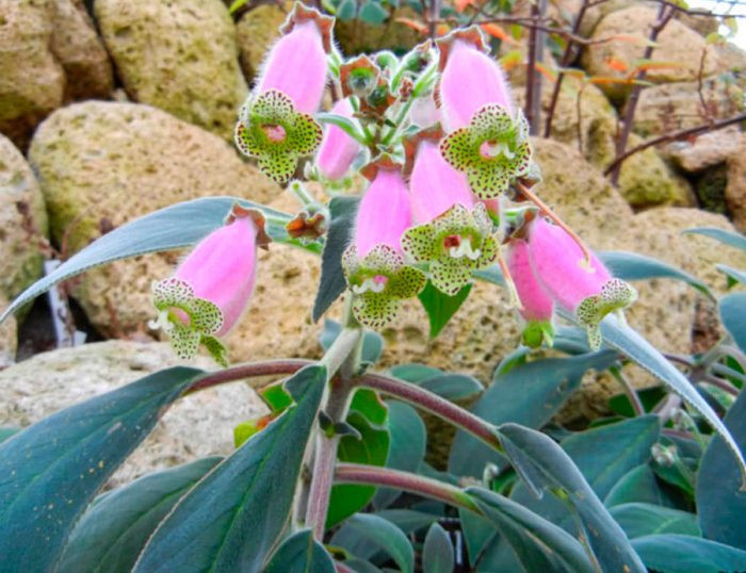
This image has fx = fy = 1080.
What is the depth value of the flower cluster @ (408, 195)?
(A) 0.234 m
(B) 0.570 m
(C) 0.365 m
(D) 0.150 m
A
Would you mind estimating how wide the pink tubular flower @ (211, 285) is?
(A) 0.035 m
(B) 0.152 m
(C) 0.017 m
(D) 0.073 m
C
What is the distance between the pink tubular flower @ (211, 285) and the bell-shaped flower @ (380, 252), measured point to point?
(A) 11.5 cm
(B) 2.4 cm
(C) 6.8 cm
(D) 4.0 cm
D
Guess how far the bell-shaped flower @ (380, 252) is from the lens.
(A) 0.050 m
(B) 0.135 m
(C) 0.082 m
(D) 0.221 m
D
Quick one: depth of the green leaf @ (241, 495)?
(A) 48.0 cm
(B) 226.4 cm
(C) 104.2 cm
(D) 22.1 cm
D
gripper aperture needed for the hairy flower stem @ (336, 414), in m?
0.005 m
